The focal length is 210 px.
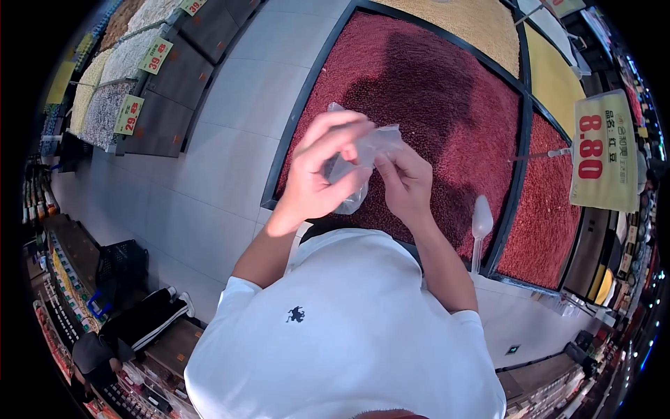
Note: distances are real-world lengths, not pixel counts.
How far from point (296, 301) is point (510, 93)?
1.06 m

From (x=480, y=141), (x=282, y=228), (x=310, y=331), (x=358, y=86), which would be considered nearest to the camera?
(x=310, y=331)

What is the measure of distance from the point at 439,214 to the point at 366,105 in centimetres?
35.7

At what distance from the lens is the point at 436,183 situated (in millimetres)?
525

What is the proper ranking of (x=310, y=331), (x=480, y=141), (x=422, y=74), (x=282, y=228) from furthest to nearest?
(x=480, y=141), (x=422, y=74), (x=282, y=228), (x=310, y=331)

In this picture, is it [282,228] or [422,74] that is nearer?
[282,228]

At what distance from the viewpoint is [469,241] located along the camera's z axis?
0.65m

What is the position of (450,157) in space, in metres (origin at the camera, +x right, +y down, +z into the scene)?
(0.265, -0.171, 0.488)

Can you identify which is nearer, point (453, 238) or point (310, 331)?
point (310, 331)

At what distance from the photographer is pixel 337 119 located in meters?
0.21

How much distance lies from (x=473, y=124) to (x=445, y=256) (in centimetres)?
44.1

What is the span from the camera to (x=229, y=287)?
0.32m

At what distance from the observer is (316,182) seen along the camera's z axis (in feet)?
0.76

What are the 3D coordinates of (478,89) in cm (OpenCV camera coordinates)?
(40.3, -41.6, 47.3)

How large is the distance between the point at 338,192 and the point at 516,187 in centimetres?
75.2

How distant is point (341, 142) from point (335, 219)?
39.0cm

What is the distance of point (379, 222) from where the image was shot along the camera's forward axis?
0.60 meters

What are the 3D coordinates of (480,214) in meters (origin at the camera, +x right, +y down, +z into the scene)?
(0.431, -0.031, 0.601)

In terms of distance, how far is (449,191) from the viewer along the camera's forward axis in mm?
545

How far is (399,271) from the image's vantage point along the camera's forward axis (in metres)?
0.35

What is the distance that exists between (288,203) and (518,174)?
81.6 centimetres

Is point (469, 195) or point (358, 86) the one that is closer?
point (358, 86)

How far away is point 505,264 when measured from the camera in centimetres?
69.8
